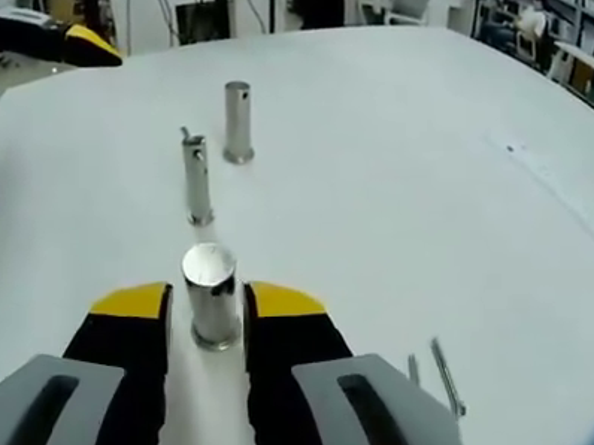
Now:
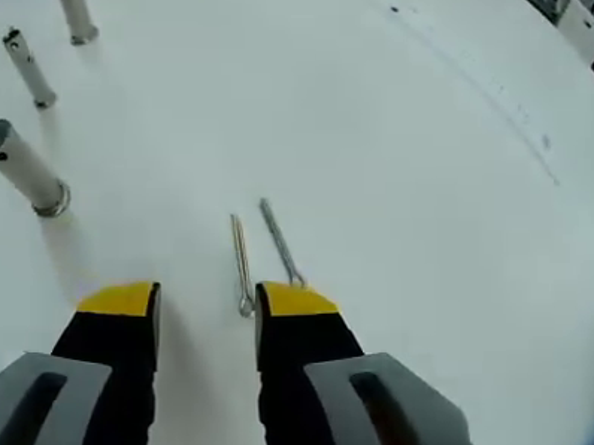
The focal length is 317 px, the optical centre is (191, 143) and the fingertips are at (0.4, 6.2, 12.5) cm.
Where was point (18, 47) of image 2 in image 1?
[201, 155]
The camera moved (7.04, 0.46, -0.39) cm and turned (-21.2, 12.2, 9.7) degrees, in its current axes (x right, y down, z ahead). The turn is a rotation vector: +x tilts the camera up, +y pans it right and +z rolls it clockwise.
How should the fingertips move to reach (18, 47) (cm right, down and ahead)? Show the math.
Match in image 1: (201, 155)
Lens distortion: too large to triangulate
Depth ≈ 16.8 cm
Right of the camera ≈ -10.7 cm
Down from the camera ≈ -6.0 cm
From the fingertips = (right, down, depth) - fingertips = (-10.7, -6.0, 16.8) - (0.4, 6.2, 12.5) = (-11.1, -12.2, 4.3) cm
Between the fingers? no
